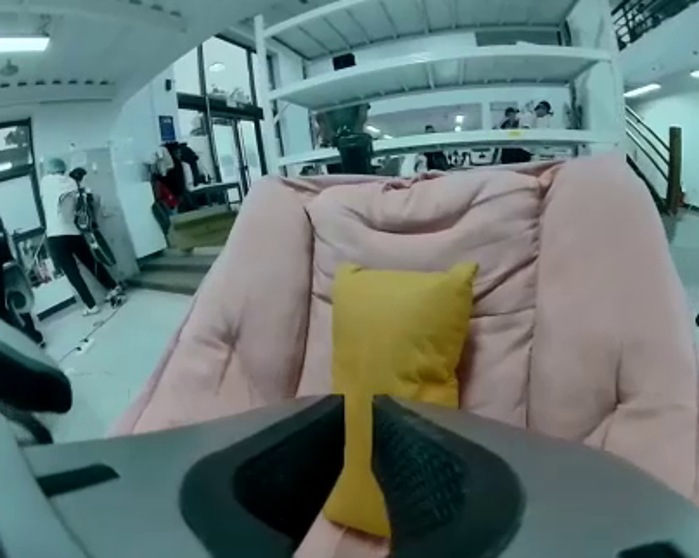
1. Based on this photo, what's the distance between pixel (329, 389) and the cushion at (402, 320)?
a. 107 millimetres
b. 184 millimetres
b. 184 millimetres
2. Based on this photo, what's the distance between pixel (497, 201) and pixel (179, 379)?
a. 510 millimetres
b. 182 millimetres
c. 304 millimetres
a. 510 millimetres
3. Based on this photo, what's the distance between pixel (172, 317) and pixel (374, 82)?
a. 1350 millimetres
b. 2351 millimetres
b. 2351 millimetres
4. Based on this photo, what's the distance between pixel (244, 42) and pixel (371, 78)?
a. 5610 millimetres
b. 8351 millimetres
a. 5610 millimetres
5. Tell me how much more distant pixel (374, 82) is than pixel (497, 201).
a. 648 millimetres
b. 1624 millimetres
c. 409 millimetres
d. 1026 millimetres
d. 1026 millimetres
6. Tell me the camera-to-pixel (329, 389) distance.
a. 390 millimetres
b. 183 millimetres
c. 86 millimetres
a. 390 millimetres
